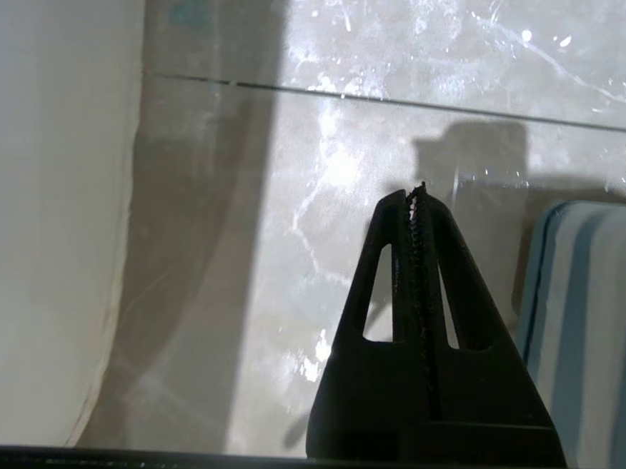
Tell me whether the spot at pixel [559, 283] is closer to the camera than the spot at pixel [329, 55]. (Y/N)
Y
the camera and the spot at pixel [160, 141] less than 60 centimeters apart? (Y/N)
Y
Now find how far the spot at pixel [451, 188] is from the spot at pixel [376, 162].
5.0 centimeters
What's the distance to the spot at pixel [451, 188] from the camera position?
27.8 centimeters
